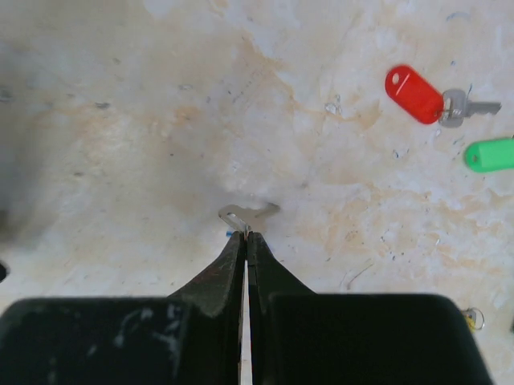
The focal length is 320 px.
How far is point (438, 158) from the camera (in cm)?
22.1
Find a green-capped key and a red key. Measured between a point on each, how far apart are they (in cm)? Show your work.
Green-capped key: at (491, 156), depth: about 22.4 cm
Red key: at (407, 88), depth: about 19.8 cm
Gap across the image: about 8.4 cm
Depth gap = 22.4 - 19.8 = 2.6 cm
Straight-line distance = sqrt(gap across the image^2 + depth gap^2) = sqrt(8.4^2 + 2.6^2) = 8.8 cm
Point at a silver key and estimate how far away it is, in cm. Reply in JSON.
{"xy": [459, 107], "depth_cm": 21.2}
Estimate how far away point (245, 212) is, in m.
0.19
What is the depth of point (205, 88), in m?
0.17
